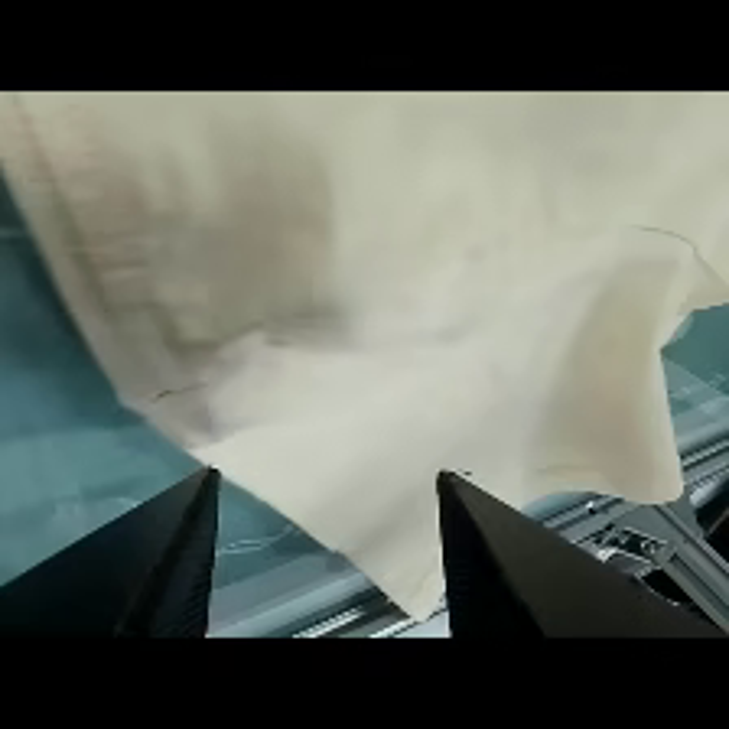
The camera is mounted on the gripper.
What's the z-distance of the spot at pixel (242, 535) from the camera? 22.9 cm
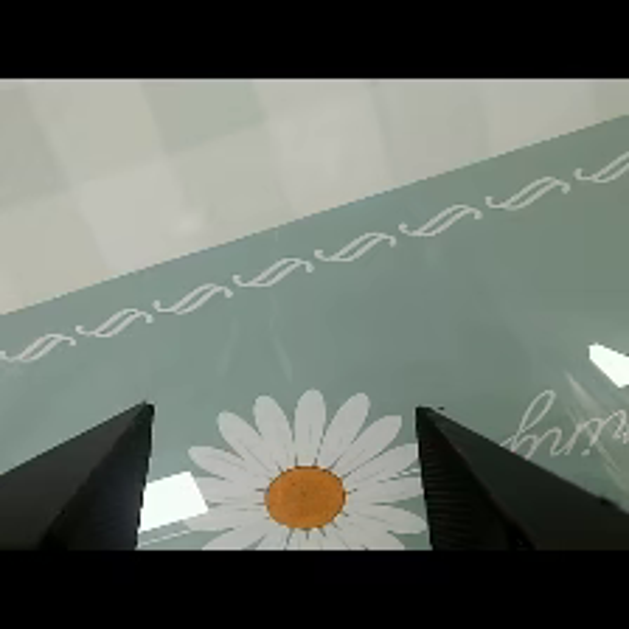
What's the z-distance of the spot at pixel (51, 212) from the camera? 26.1 cm
